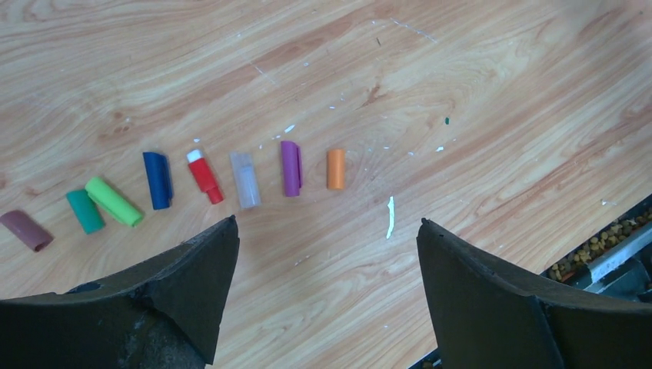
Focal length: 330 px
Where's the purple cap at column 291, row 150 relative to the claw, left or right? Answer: left
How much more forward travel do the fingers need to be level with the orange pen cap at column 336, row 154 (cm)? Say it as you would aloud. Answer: ten centimetres
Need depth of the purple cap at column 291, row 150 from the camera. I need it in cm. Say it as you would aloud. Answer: twenty-five centimetres
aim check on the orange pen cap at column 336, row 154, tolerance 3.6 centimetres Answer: no
